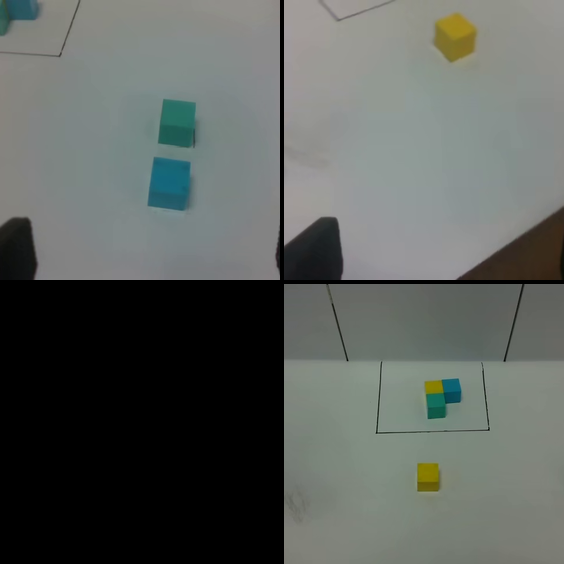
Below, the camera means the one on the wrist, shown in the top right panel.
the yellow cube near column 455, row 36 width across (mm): 56
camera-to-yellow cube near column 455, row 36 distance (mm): 446
